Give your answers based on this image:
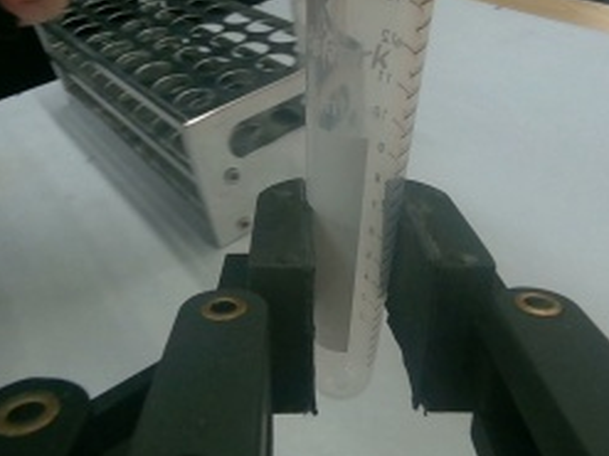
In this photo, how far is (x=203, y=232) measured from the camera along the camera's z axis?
290mm

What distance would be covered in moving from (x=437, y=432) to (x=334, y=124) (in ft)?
0.517

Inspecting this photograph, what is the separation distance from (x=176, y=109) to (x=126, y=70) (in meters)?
0.063

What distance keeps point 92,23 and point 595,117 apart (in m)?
0.323

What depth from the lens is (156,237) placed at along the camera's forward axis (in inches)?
11.51

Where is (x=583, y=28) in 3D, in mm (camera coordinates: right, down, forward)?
(218, -157, 417)

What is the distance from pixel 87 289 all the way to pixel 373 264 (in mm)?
220

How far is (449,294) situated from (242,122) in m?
0.187

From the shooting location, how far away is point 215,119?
9.45 inches

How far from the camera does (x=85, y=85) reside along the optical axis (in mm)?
354

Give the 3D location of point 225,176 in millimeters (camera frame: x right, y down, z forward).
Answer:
(-38, -25, 258)

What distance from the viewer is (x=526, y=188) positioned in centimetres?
28.4

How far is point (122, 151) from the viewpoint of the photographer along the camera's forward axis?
0.362 meters

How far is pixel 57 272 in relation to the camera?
281mm

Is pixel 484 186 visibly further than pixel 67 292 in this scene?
Yes

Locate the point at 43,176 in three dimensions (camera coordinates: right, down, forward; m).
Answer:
(-0.172, -0.034, 0.353)

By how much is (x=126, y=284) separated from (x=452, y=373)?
0.218m

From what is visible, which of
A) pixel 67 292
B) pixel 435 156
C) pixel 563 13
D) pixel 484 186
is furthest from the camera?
pixel 563 13

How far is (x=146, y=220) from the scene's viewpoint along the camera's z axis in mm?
304

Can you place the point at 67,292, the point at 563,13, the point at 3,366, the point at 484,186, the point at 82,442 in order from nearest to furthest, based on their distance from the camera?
the point at 82,442, the point at 3,366, the point at 67,292, the point at 484,186, the point at 563,13

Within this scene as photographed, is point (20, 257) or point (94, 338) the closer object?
point (94, 338)

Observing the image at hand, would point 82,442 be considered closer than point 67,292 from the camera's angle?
Yes

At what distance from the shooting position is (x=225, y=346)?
6.4 cm
